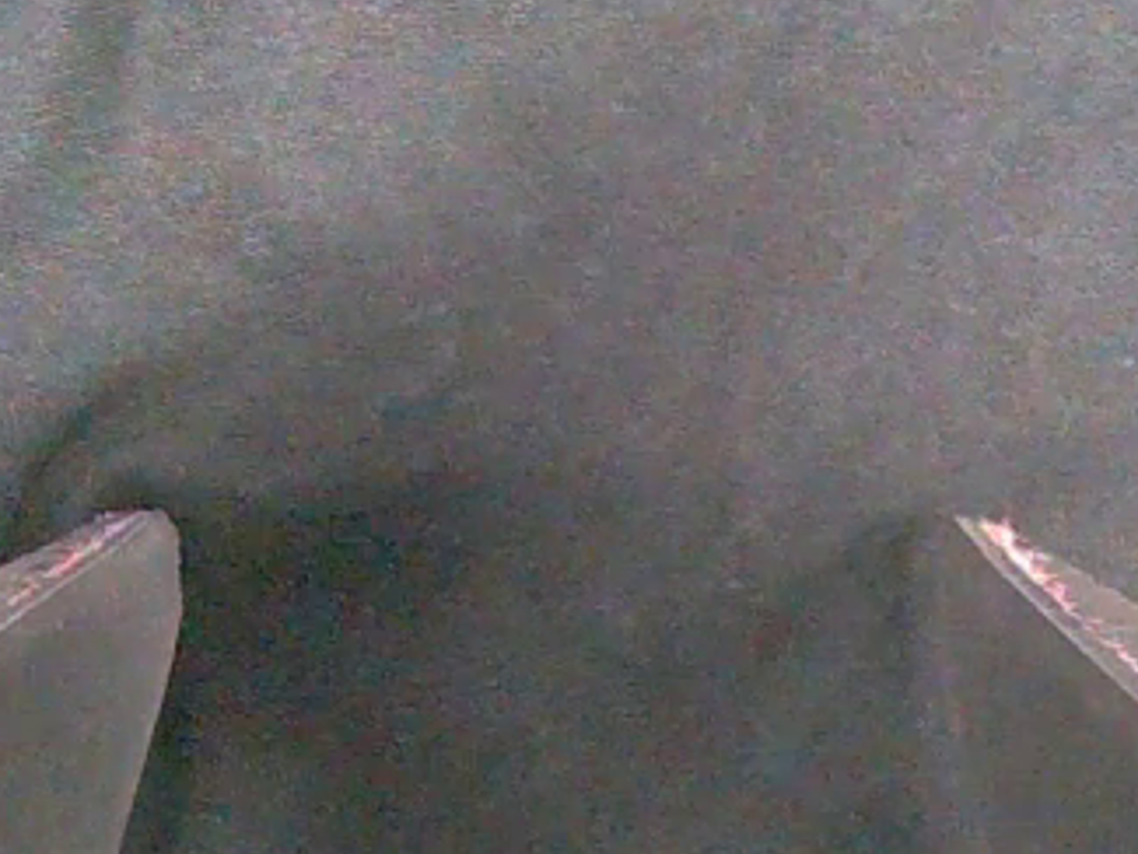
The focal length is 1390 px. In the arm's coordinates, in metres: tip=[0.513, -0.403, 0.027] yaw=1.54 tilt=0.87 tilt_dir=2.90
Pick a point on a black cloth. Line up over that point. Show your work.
Black cloth: at (540, 82)
Going straight down, the gripper lands at: (547, 532)
Gap right in the image ≈ 0.000 m
Gap up in the image ≈ 0.051 m
Image right, in the arm's axes = (cos(yaw), sin(yaw)) = (cos(1.54), sin(1.54)) = (0.031, 1.000)
Image up, in the arm's axes = (-sin(yaw), cos(yaw)) = (-1.000, 0.031)
Move = gap right × image right + gap up × image up = 0.000 × (0.031, 1.000) + 0.051 × (-1.000, 0.031) = (-0.051, 0.002) m
New position = tip + move = (0.513, -0.403) + (-0.051, 0.002) = (0.462, -0.401) m
Distance to move = √((-0.051)² + 0.002²) = 0.051 m
Lined up already (within 0.02 m)? 0.051 ≥ 0.02, so no
